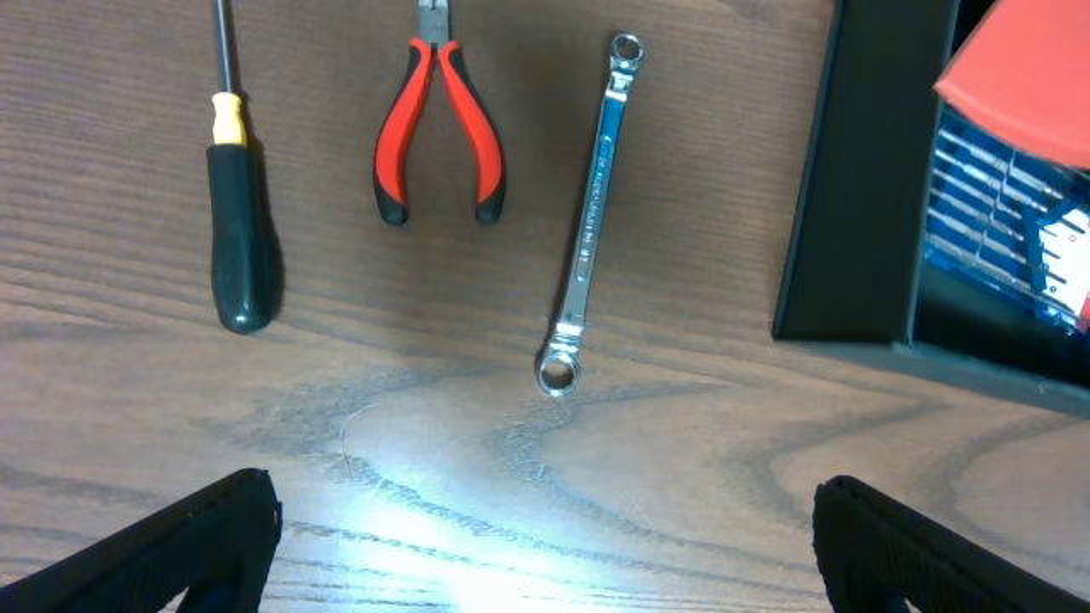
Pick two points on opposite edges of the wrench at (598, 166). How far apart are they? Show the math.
True span ≈ 16.8 cm
Endpoints: (553, 396), (625, 35)
Apparent span = √((625 - 553)² + (396 - 35)²) = 368 px
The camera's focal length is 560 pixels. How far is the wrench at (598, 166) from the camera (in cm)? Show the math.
Depth = focal length · true span / apparent span = 560 · 16.8 / 368 = 25.6 cm
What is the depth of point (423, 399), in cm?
24.0
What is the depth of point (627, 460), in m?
0.25
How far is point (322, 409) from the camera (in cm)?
23.4
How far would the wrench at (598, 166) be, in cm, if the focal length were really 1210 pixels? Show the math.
Depth = focal length · true span / apparent span = 1210 · 16.8 / 368 = 55.2 cm
